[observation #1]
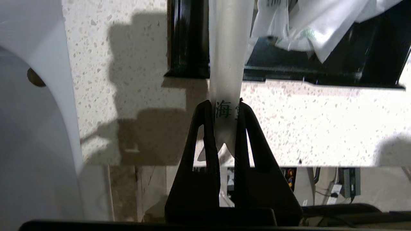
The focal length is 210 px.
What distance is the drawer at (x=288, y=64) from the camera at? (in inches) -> 8.7 inches.
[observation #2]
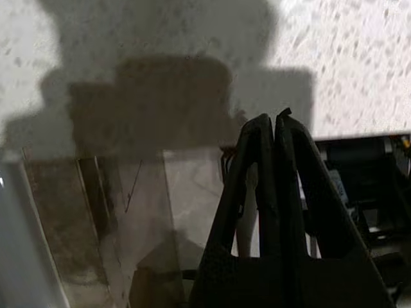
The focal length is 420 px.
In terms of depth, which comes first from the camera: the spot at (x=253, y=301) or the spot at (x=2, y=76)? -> The spot at (x=253, y=301).
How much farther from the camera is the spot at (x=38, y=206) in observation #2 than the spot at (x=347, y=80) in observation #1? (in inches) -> 12.8 inches.
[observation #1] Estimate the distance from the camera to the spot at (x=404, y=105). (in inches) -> 9.6 inches.
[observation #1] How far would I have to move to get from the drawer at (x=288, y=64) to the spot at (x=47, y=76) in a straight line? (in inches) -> 17.8 inches.
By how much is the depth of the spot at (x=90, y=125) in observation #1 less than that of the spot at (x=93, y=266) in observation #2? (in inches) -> 14.5 inches.
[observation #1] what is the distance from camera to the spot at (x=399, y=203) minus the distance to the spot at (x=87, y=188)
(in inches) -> 28.0 inches.
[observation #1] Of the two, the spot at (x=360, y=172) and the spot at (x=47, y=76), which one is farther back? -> The spot at (x=360, y=172).
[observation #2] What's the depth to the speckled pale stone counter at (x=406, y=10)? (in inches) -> 6.8 inches.
